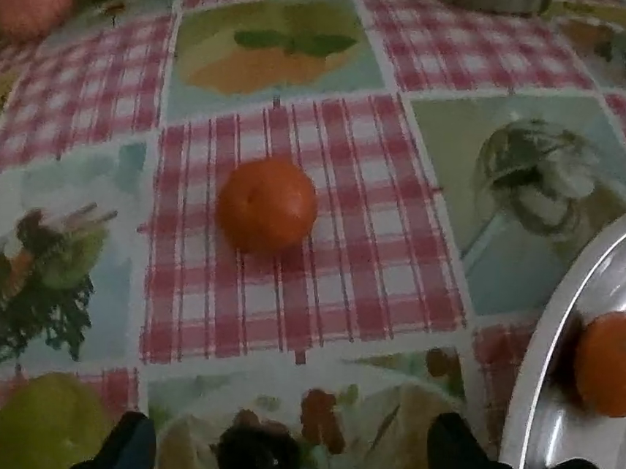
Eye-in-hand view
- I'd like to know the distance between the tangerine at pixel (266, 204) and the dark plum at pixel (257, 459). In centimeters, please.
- roughly 8.4 centimeters
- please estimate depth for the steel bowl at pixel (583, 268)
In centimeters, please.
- roughly 12.2 centimeters
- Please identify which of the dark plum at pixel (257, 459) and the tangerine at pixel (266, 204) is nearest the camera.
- the dark plum
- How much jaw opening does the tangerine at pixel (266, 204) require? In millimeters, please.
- roughly 38 millimeters
